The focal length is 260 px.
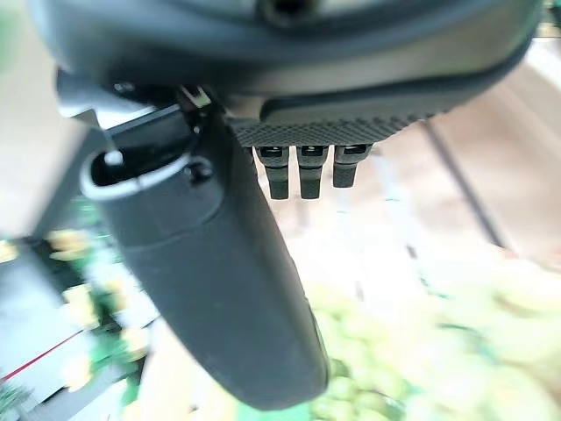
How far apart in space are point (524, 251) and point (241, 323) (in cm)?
27.7

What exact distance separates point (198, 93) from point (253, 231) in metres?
0.03

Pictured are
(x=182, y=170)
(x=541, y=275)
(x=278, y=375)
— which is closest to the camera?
(x=182, y=170)

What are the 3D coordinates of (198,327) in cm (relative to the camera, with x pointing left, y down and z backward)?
(2.0, 2.8, -6.7)

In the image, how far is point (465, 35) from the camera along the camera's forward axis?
40 millimetres

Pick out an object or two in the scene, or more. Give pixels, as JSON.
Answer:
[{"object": "green grapes", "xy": [421, 351]}]

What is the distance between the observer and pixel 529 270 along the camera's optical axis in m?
0.22

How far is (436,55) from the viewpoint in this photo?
4.3 centimetres

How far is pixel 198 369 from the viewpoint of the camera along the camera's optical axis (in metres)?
0.32

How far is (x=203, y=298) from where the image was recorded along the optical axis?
6.3 centimetres

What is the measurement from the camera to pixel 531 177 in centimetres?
24.8

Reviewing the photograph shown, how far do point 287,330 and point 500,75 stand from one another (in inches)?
2.93

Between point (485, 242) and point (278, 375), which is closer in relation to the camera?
point (278, 375)

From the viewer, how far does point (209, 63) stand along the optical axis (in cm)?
4.3

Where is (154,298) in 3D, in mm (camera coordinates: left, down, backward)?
(29, 19, -61)

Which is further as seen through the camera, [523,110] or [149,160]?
[523,110]

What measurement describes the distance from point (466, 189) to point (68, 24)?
344 mm

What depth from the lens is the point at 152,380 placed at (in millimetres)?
286
